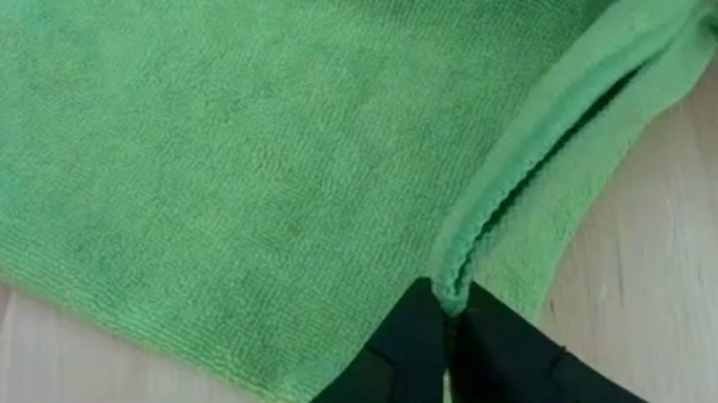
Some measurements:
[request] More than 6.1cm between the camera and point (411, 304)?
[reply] yep
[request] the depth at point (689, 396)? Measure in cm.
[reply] about 16.9cm
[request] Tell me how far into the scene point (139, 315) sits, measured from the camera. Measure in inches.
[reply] about 7.0in
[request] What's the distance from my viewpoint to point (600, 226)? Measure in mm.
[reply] about 191mm
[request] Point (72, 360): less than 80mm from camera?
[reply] nope
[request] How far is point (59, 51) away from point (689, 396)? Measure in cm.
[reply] about 24.9cm
